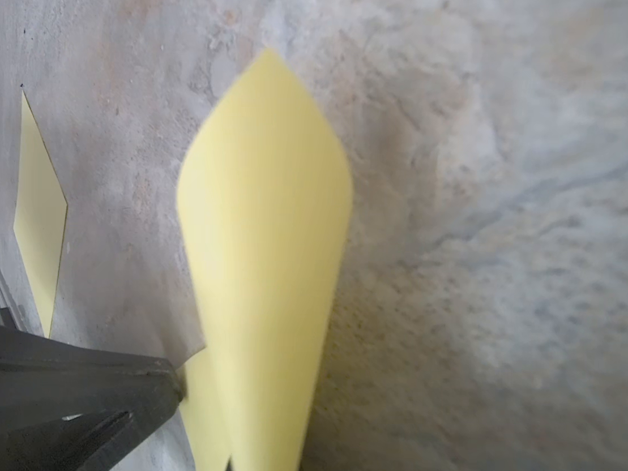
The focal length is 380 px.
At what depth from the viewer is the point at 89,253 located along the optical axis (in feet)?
0.667

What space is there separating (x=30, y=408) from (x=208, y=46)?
4.74 inches

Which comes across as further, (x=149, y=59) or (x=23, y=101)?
(x=23, y=101)

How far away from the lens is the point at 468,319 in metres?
0.069

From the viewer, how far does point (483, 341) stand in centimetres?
6.8

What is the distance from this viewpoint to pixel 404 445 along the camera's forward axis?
8.0 centimetres

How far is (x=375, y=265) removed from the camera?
0.262 ft

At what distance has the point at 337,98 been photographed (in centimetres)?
8.2

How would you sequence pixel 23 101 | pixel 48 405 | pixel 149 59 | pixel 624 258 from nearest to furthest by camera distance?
pixel 624 258 < pixel 48 405 < pixel 149 59 < pixel 23 101

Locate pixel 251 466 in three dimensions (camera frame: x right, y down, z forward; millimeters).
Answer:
(-13, 42, 74)

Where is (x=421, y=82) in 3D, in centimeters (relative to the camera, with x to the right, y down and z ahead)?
(1.8, -2.5, 7.0)

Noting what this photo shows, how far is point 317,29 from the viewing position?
3.29 inches

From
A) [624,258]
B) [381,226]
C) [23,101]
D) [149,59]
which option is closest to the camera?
[624,258]

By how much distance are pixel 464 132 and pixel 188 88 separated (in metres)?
0.090

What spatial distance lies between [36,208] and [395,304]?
326 millimetres

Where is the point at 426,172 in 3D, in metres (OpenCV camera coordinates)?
(0.019, -0.010, 0.071)

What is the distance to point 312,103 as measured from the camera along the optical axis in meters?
0.078

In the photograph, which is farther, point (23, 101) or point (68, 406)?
point (23, 101)

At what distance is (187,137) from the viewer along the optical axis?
0.405 ft

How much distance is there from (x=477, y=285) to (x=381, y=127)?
32 mm

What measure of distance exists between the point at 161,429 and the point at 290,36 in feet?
0.491

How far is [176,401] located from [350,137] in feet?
0.371

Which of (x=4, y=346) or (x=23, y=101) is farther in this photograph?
(x=23, y=101)
